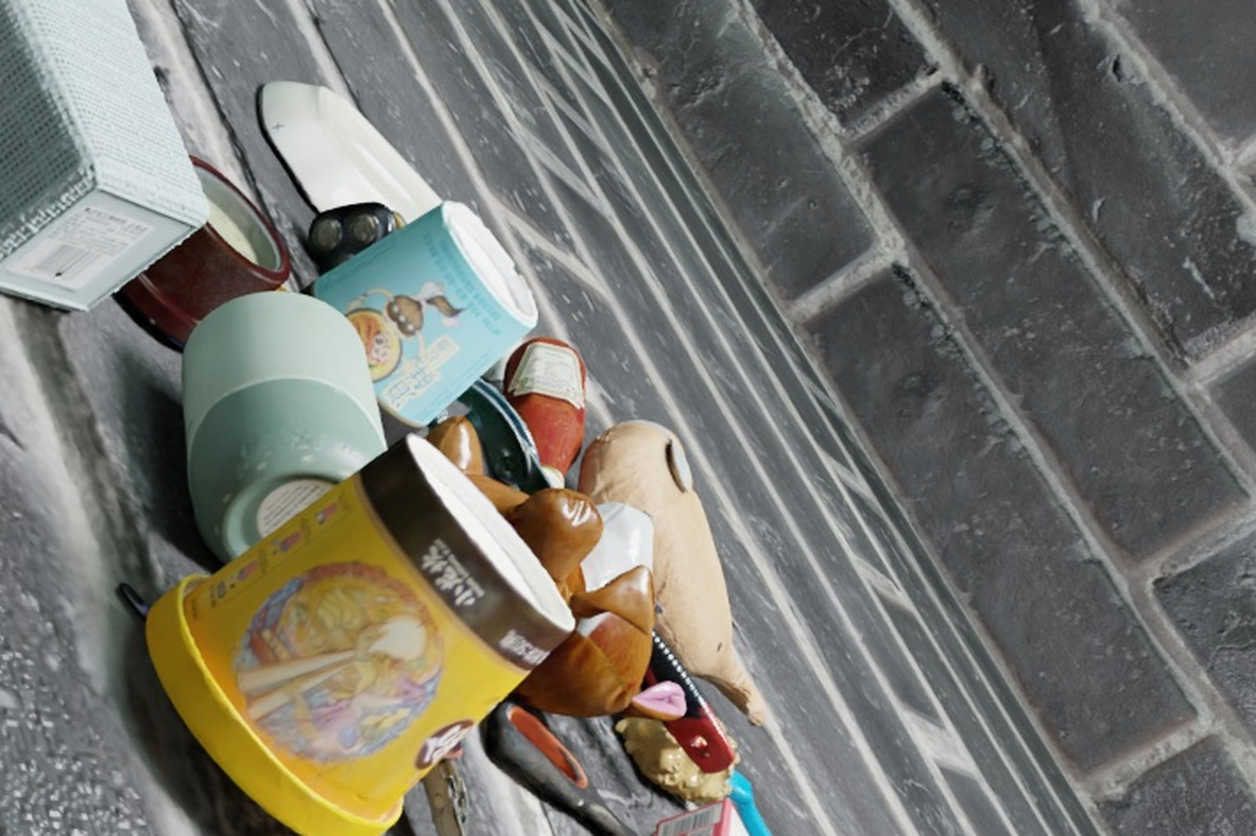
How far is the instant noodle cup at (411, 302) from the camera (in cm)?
84.5
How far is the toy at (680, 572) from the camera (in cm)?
107.4
